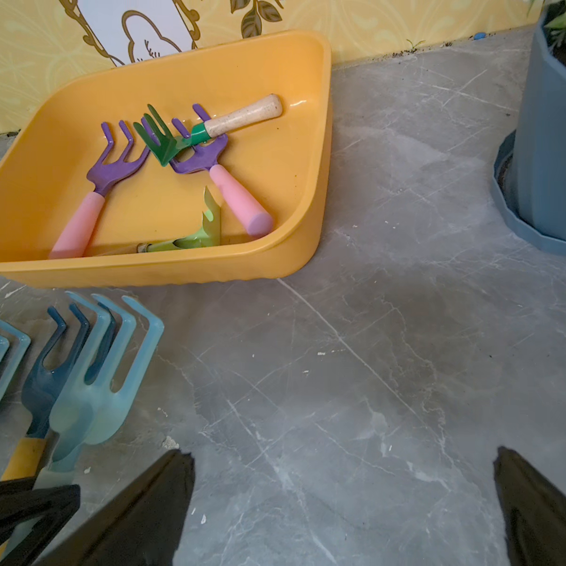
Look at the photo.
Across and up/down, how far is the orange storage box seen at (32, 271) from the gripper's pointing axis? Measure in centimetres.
Left by 25.8 cm, down by 2.5 cm

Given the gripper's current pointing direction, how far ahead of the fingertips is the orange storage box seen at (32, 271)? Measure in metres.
0.183 m

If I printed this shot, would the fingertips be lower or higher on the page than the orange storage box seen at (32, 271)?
Lower

